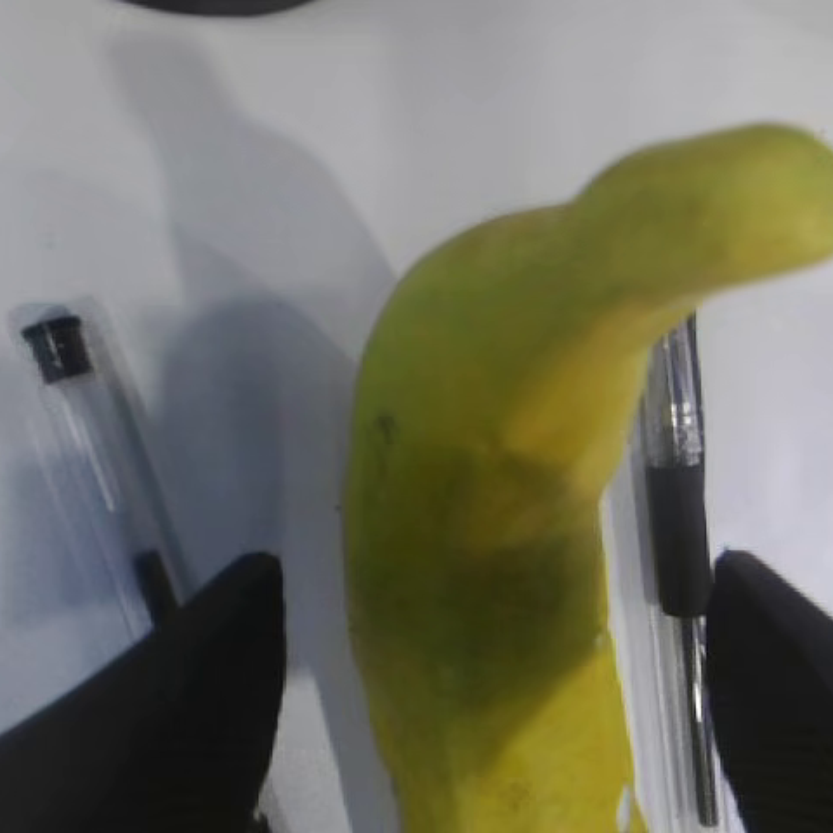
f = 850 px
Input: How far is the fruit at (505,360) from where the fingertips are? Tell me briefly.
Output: The distance separating the fruit at (505,360) from the fingertips is 4.9 cm.
